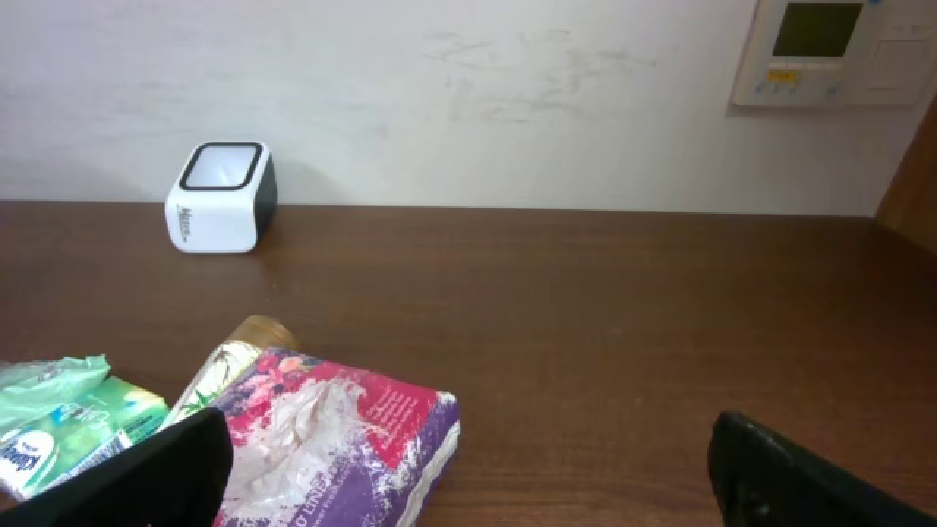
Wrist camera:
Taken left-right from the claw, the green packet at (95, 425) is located 8 in left.
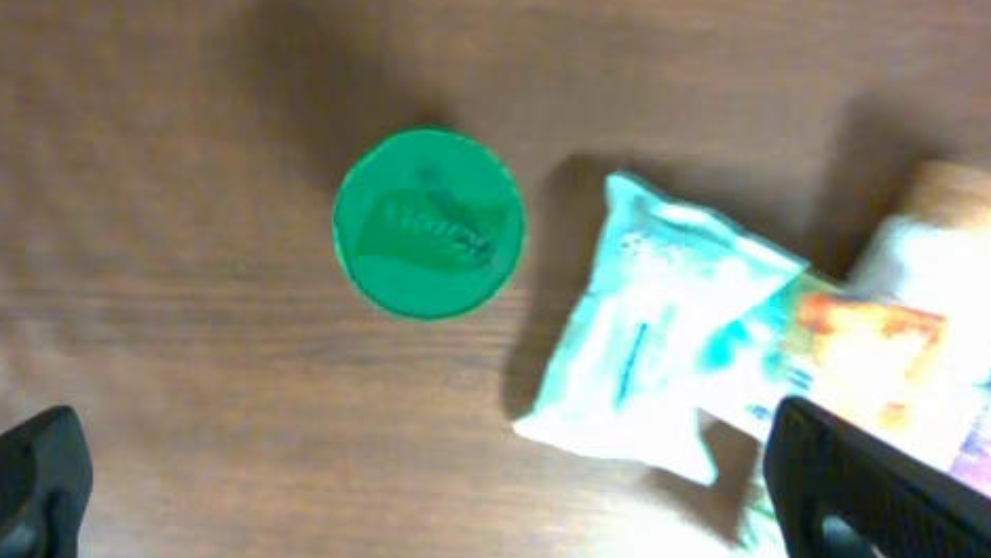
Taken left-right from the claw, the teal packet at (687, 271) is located 4 in right.
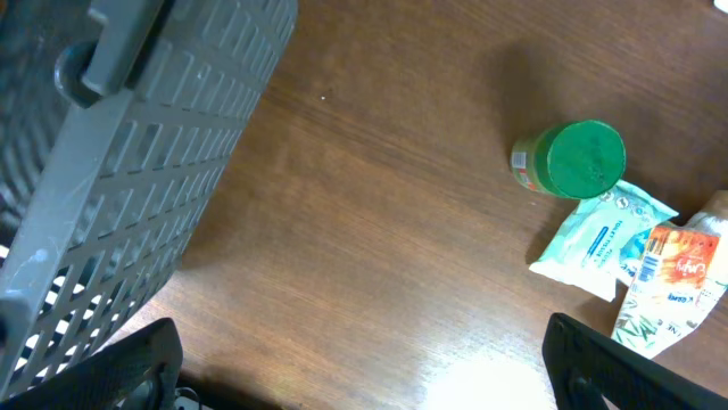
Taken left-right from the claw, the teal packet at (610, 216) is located 9 in right.
